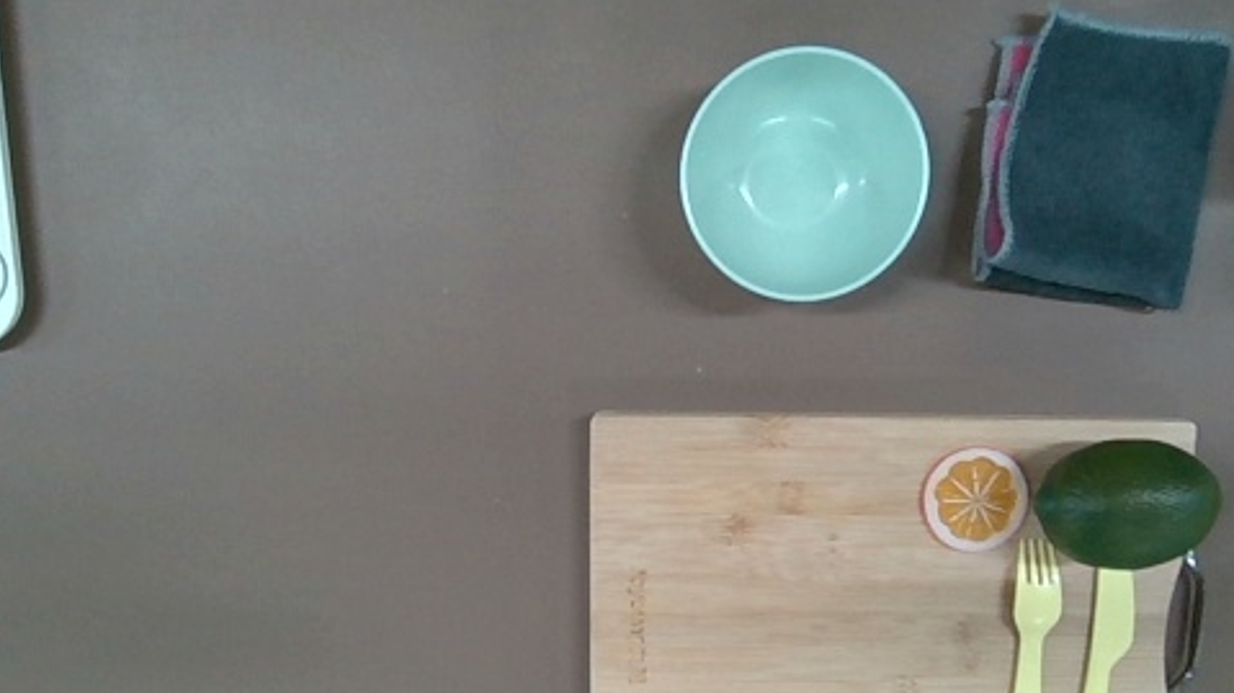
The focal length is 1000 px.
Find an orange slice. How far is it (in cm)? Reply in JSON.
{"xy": [975, 495], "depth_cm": 54.2}
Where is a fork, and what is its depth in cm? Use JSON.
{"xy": [1036, 598], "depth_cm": 54.7}
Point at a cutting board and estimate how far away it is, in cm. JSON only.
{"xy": [792, 642], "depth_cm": 56.6}
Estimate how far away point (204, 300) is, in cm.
55.5
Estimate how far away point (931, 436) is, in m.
0.542
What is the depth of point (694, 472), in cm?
55.1
